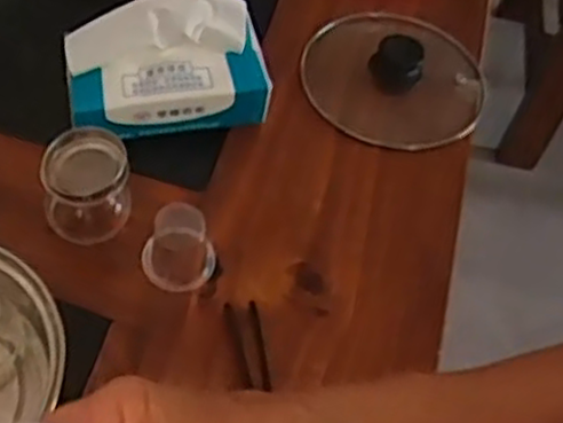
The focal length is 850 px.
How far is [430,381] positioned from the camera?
363mm

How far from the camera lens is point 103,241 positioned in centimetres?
61.9

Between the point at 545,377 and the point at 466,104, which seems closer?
the point at 545,377

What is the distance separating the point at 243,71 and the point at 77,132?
0.144 m

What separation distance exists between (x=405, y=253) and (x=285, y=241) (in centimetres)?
8.6

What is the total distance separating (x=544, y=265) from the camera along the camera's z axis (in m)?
1.587

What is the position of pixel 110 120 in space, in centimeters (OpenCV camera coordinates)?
(-13.2, -6.9, 64.5)

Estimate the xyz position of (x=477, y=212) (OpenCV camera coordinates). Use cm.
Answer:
(32.8, -0.4, 154.4)

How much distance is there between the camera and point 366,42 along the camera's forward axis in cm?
80.3

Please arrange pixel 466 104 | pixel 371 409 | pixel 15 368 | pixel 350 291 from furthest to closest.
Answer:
pixel 466 104
pixel 350 291
pixel 15 368
pixel 371 409

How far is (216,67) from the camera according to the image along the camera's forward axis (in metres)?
0.658

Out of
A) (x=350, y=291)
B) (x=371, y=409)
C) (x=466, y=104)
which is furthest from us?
(x=466, y=104)

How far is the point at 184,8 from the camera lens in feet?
2.097

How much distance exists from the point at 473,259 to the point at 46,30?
40.40 inches

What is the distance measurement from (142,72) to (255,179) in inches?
4.89

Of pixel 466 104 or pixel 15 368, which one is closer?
pixel 15 368

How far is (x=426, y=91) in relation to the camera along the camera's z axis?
2.482 feet

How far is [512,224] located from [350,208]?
3.142ft

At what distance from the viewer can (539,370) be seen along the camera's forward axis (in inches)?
14.71

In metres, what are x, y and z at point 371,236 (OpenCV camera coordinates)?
(0.064, 0.017, 0.652)

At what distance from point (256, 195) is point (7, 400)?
25.0 centimetres

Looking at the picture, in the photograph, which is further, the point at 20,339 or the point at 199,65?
the point at 199,65

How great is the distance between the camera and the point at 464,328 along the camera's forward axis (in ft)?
5.219
